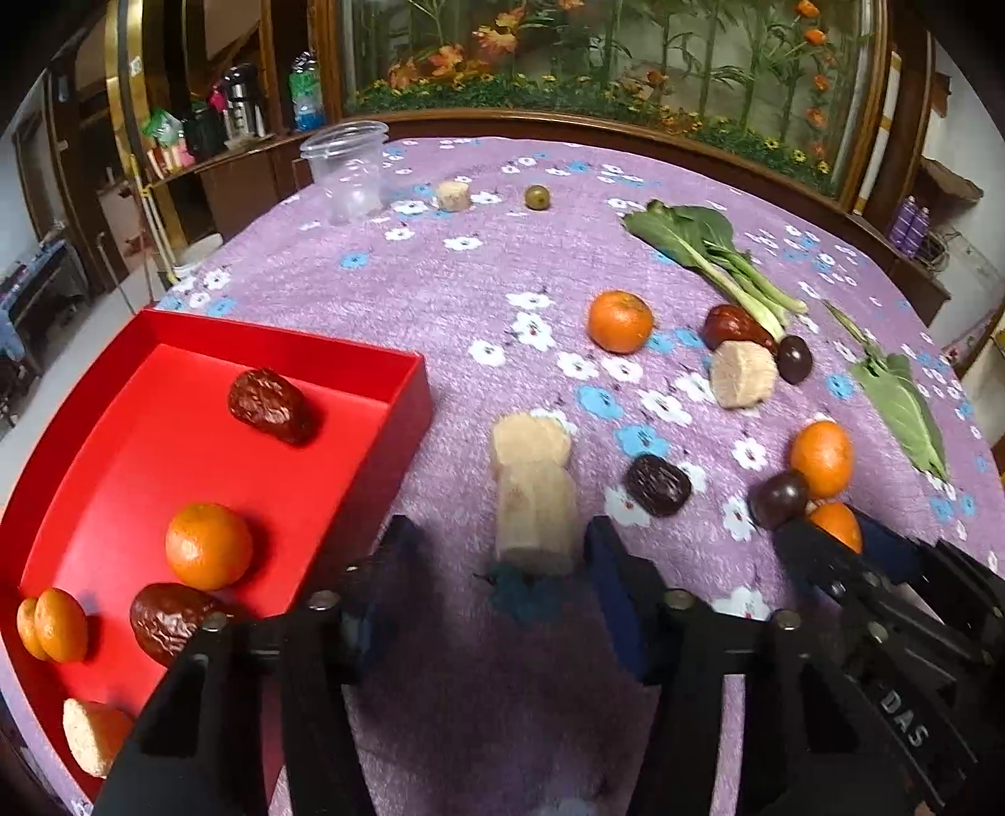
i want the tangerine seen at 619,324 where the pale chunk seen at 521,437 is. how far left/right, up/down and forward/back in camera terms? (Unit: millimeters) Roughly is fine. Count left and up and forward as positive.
50, -53, -37
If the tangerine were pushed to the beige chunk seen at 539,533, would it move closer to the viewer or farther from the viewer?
closer
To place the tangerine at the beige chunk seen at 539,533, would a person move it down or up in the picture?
down
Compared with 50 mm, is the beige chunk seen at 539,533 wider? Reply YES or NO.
NO
